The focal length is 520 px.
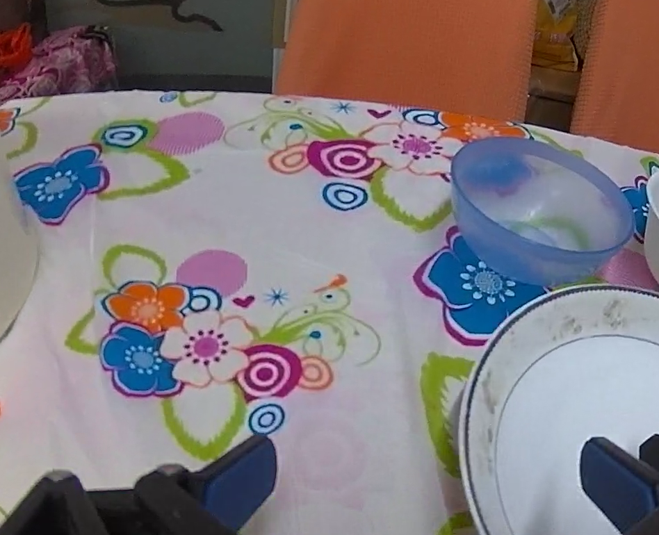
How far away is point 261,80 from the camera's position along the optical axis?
4.488 ft

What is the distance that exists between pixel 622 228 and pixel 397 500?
175 millimetres

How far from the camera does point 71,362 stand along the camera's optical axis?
0.210m

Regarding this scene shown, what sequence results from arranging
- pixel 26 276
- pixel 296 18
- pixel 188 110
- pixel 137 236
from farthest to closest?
1. pixel 296 18
2. pixel 188 110
3. pixel 137 236
4. pixel 26 276

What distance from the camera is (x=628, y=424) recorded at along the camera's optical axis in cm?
18.8

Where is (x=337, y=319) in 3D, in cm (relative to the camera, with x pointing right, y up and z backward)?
(0.4, -2.3, -23.4)

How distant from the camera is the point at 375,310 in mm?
238

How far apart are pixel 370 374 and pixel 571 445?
8.9 centimetres

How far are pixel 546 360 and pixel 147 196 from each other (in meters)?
0.235

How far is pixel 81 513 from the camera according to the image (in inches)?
3.04

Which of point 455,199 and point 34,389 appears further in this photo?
point 455,199

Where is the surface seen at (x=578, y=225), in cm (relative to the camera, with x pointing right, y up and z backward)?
(13.8, 2.6, -26.6)

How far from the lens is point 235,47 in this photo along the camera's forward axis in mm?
1310

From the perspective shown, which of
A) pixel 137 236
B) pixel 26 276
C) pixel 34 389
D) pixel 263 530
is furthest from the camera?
pixel 137 236

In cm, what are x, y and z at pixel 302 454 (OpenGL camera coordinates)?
(-1.2, -6.9, -18.6)

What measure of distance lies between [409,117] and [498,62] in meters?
0.411

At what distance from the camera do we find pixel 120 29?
4.173 ft

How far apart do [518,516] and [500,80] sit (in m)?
0.683

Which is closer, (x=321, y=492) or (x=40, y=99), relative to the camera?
(x=321, y=492)

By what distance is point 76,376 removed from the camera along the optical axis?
0.673 ft

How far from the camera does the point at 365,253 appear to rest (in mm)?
266

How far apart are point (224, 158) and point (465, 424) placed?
23.6 centimetres

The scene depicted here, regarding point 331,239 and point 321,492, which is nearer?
point 321,492
